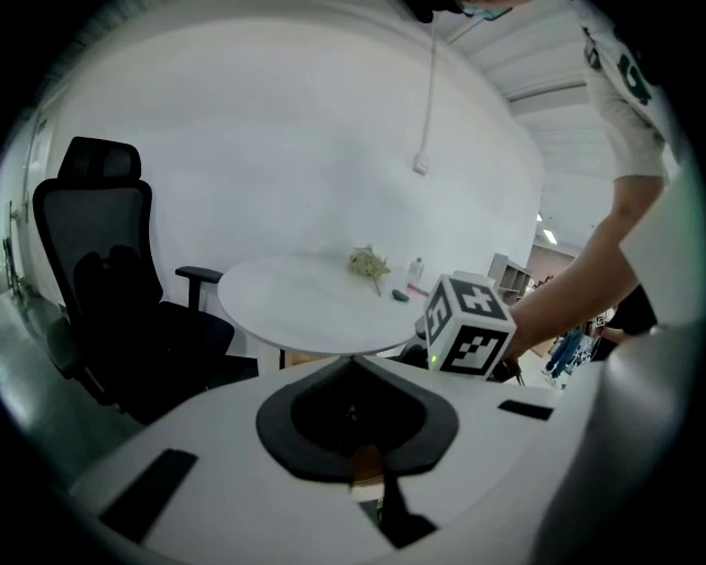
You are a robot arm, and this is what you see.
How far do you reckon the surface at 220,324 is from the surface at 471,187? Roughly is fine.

It's about 170 cm.

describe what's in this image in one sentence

A fisheye view of a white-walled room with a round white table holding a few small items, a black mesh office chair to the left, and a person's arm reaching in from the right beside a cube with black and white markers.

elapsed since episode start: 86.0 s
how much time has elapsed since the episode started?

86.0 s

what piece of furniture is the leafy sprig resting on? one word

table

